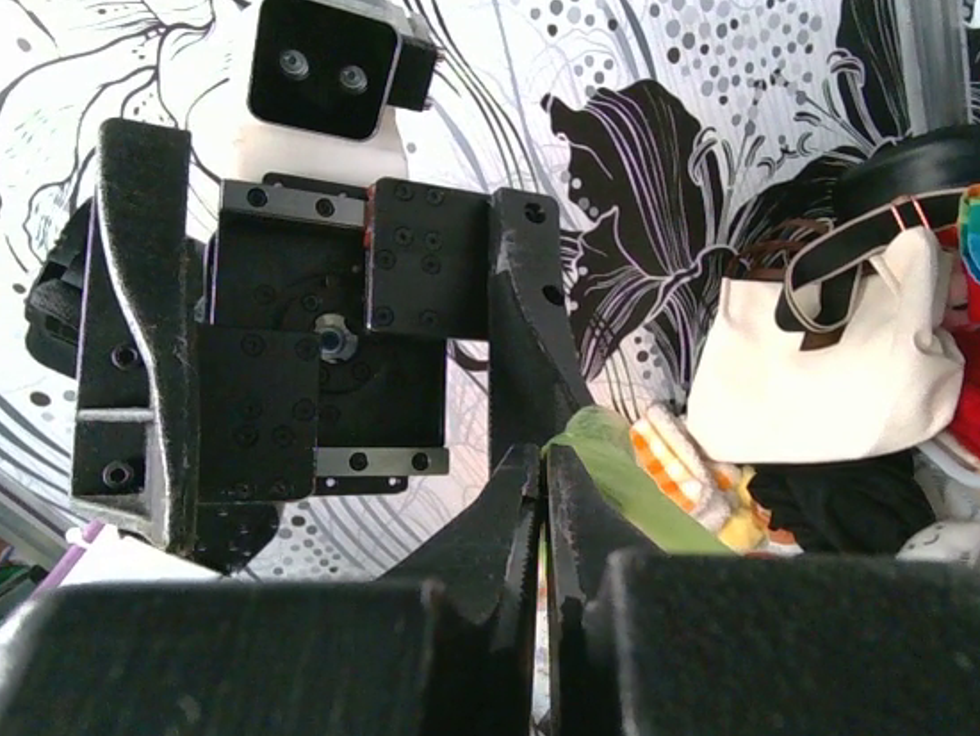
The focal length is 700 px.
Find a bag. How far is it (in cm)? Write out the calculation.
Position in the image: (875, 394)
Edges: (808, 247), (832, 461)
Size in pixels = √((832 − 808)² + (461 − 247)²) = 215 px
Actual size ≈ 21.0 cm
Depth = focal length × actual size ÷ size in pixels = 700 × 21.0 ÷ 215 = 68.4 cm
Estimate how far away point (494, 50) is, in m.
0.616
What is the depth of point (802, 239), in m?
0.735
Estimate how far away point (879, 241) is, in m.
0.653
